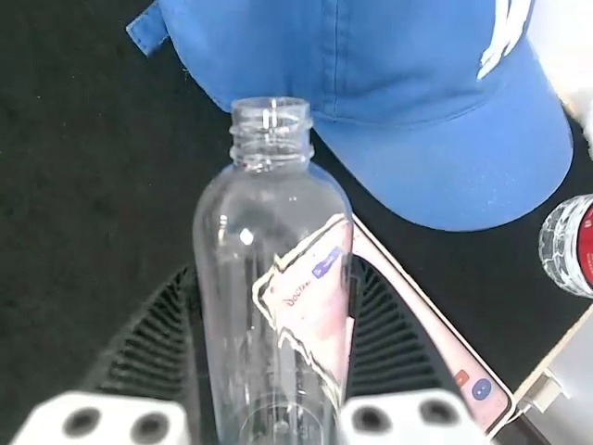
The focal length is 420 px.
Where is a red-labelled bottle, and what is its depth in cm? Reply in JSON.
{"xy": [573, 247], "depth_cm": 23.3}
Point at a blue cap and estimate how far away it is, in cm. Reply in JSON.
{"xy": [371, 103], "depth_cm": 20.2}
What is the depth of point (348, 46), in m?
0.17
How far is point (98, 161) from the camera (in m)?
0.22
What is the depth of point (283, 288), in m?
0.11
